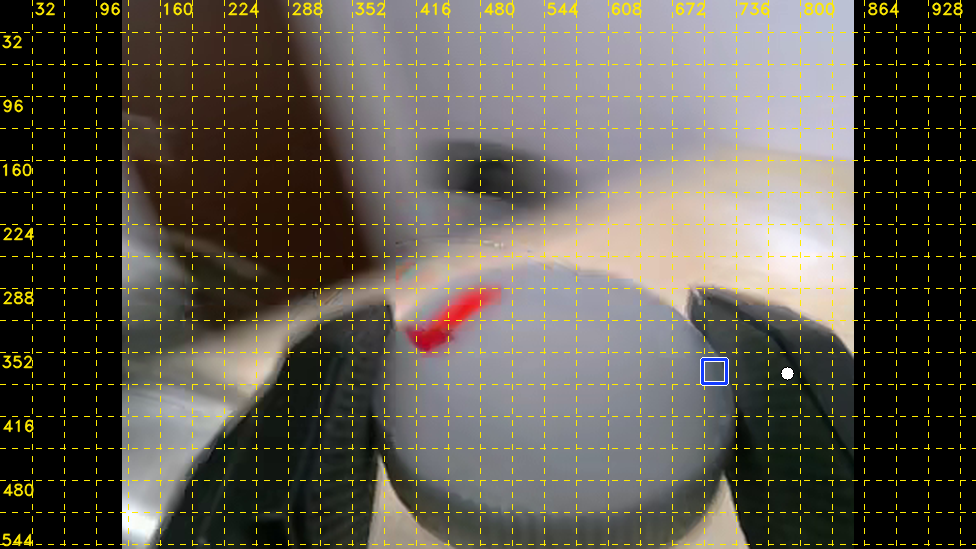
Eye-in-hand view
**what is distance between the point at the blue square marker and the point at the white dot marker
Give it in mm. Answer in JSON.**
{"answer_mm": 15}

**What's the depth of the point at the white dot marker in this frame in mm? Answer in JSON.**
{"answer_mm": 71}

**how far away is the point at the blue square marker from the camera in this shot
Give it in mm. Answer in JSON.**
{"answer_mm": 86}

